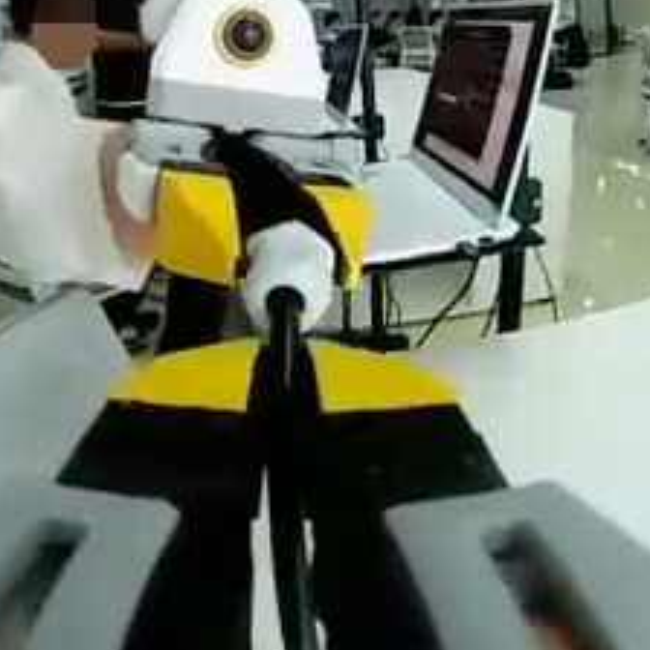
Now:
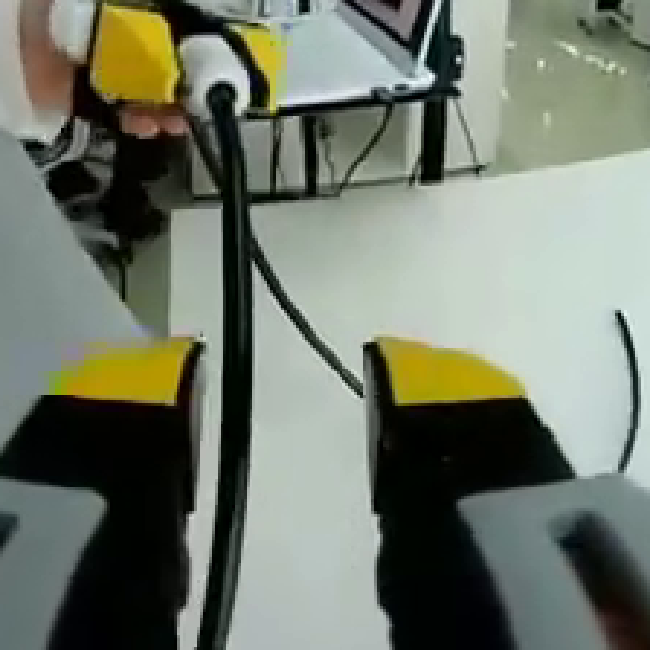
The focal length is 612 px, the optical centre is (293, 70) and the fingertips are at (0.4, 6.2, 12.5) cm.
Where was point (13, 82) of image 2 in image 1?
[94, 230]
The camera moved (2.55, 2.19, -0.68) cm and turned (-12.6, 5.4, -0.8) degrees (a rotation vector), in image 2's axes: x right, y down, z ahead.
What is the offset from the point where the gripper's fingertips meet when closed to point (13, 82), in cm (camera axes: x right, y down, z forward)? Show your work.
Same point in image 1: (94, 230)
Lens distortion: too large to triangulate
Depth ~ 31.7 cm
Right of the camera ~ -15.7 cm
Down from the camera ~ 0.7 cm
Offset = (right, down, depth) - fingertips = (-15.7, 0.7, 31.7) - (0.4, 6.2, 12.5) = (-16.1, -5.5, 19.2) cm
Is that point where the fingertips would close? no
